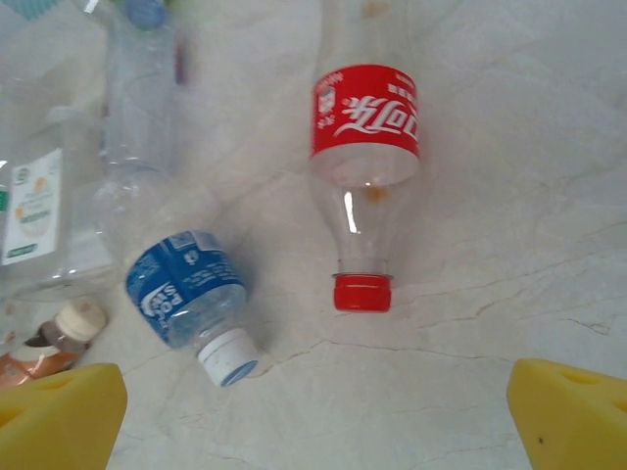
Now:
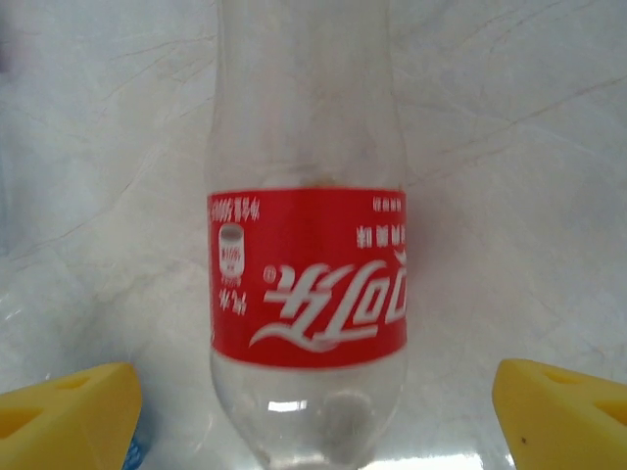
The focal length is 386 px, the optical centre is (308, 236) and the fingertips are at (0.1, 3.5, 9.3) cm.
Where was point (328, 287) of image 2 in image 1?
[374, 106]
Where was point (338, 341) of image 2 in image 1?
[379, 130]
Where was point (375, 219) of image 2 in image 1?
[398, 83]
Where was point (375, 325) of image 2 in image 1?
[398, 130]
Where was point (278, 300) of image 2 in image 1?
[349, 111]
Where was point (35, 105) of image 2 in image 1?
[201, 98]
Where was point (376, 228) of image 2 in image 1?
[399, 87]
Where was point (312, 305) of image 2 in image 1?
[366, 113]
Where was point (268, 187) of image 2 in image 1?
[347, 67]
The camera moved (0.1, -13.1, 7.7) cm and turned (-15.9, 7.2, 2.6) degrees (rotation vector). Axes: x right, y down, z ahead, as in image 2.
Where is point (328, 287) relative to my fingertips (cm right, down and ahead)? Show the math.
Same point in image 1: (374, 106)
Lens distortion: small
Without the rotation = (374, 106) rotated by (15.9, -7.2, -2.6) degrees = (321, -29)
Parallax in y = -29 - 287 = -316 px
Pixels from centre = -29 - 236 = -265 px
Depth = (focal length * move down - pixels from centre * move ahead) / parallax = (386 * (-13.1) - (-265) * 7.7) / (-316) = (-5056.6 - (-2040.5)) / (-316) = -3016.1 / (-316) = 9.5 cm
Right of the camera = (x - centre x) * depth / focal length = (328 - 308) * 9.5 / 386 = 0.5 cm
Down from the camera = (y - centre y) * depth / focal length = (287 - 236) * 9.5 / 386 = 1.3 cm
Offset = (right, down, depth) - fingertips = (0.5, 1.3, 9.5) - (0.1, 3.5, 9.3) = (0.4, -2.2, 0.2) cm
Between the fingers? no
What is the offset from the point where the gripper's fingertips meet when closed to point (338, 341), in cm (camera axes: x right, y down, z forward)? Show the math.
Same point in image 1: (379, 130)
Lens distortion: small
Without the rotation = (379, 130) rotated by (15.9, -7.2, -2.6) degrees = (327, 2)
Parallax in y = 2 - 341 = -339 px
Pixels from centre = 2 - 236 = -234 px
Depth = (focal length * move down - pixels from centre * move ahead) / parallax = (386 * (-13.1) - (-234) * 7.7) / (-339) = (-5056.6 - (-1801.8)) / (-339) = -3254.8 / (-339) = 9.6 cm
Right of the camera = (x - centre x) * depth / focal length = (338 - 308) * 9.6 / 386 = 0.7 cm
Down from the camera = (y - centre y) * depth / focal length = (341 - 236) * 9.6 / 386 = 2.6 cm
Offset = (right, down, depth) - fingertips = (0.7, 2.6, 9.6) - (0.1, 3.5, 9.3) = (0.6, -0.9, 0.3) cm
Between the fingers? maybe
